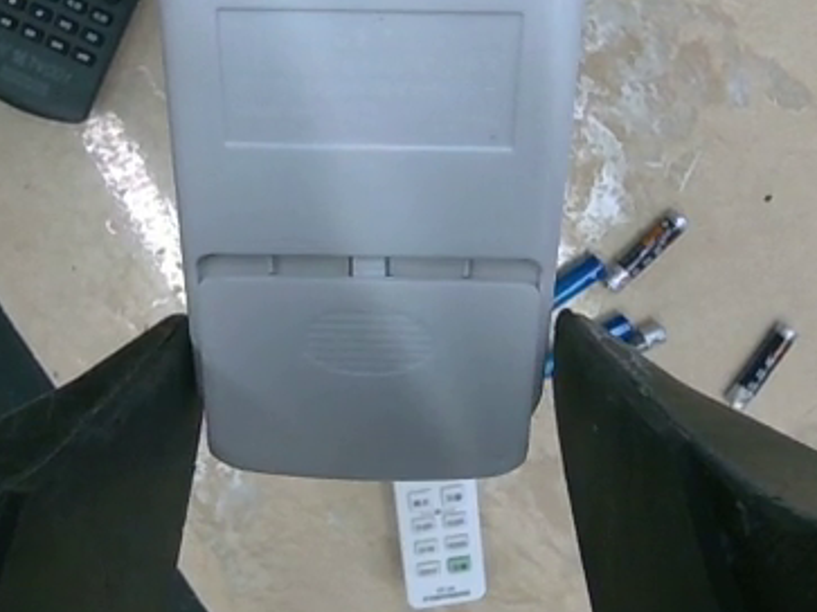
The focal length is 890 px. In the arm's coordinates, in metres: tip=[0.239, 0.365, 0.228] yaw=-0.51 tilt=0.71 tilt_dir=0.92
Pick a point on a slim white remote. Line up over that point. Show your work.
Slim white remote: pixel (442, 541)
Going straight down, the gripper lands at: (378, 329)
Offset right in the image: about 0.049 m
Offset up in the image: about -0.155 m
Image right, in the arm's axes = (cos(yaw), sin(yaw)) = (cos(-0.51), sin(-0.51)) = (0.873, -0.488)
Image up, in the arm's axes = (-sin(yaw), cos(yaw)) = (0.488, 0.873)
Move = offset right * image right + offset up * image up = 0.049 * (0.873, -0.488) + (-0.155) * (0.488, 0.873) = (-0.033, -0.159) m
Goal = tip + move = (0.239, 0.365) + (-0.033, -0.159) = (0.206, 0.206) m
Length of the move = sqrt((-0.033)^2 + (-0.159)^2) = 0.162 m
Lined up before the move (within 0.02 m)? 0.162 >= 0.02, so no
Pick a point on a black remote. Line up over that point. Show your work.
Black remote: pixel (50, 28)
Going straight down, the gripper lands at: (378, 329)
Offset right in the image: about -0.096 m
Offset up in the image: about 0.057 m
Image right, in the arm's axes = (cos(yaw), sin(yaw)) = (cos(-0.51), sin(-0.51)) = (0.873, -0.488)
Image up, in the arm's axes = (-sin(yaw), cos(yaw)) = (0.488, 0.873)
Move = offset right * image right + offset up * image up = -0.096 * (0.873, -0.488) + 0.057 * (0.488, 0.873) = (-0.056, 0.097) m
Goal = tip + move = (0.239, 0.365) + (-0.056, 0.097) = (0.183, 0.462) m
Length of the move = sqrt((-0.056)^2 + 0.097^2) = 0.112 m
Lined up before the move (within 0.02 m)? 0.112 >= 0.02, so no
